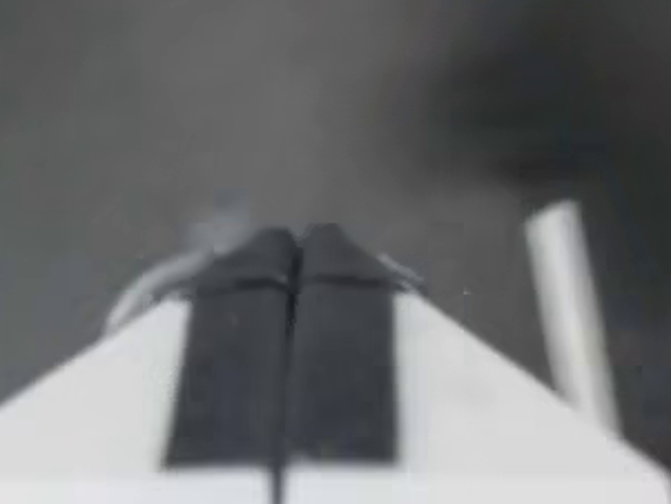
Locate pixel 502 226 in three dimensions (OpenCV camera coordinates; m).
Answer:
(0.052, -0.008, 0.442)

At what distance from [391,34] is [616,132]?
0.094 metres

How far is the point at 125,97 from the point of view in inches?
20.30

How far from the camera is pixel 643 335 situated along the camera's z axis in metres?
0.408

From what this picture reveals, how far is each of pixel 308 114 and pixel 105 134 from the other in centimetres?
7.5

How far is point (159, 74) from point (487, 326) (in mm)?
171

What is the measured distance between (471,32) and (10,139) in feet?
0.560

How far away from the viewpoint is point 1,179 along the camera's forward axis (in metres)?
0.505

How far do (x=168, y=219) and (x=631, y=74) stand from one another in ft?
0.524

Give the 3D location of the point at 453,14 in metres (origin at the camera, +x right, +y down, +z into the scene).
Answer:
(0.041, -0.084, 0.503)

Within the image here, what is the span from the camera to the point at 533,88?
1.555 ft

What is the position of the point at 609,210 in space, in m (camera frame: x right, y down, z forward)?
(0.083, -0.013, 0.436)

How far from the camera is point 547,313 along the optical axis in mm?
418

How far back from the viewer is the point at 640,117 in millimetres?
456

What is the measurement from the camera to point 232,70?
1.679ft

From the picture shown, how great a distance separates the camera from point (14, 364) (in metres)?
0.453

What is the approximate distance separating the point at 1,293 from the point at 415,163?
0.476ft

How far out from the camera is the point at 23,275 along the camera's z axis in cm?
47.6
